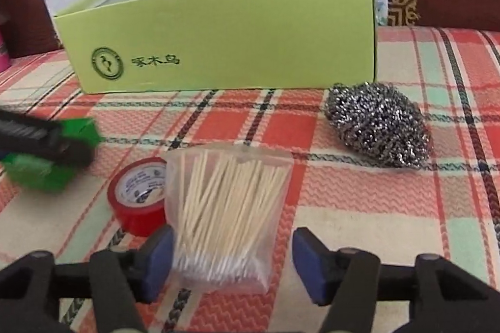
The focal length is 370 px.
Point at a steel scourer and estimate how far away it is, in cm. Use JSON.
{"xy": [376, 124], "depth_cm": 19.2}
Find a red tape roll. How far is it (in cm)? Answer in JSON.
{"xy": [138, 195], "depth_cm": 18.5}
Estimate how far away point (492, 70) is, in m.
0.252
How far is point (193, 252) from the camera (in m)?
0.125
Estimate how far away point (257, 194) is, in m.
0.136
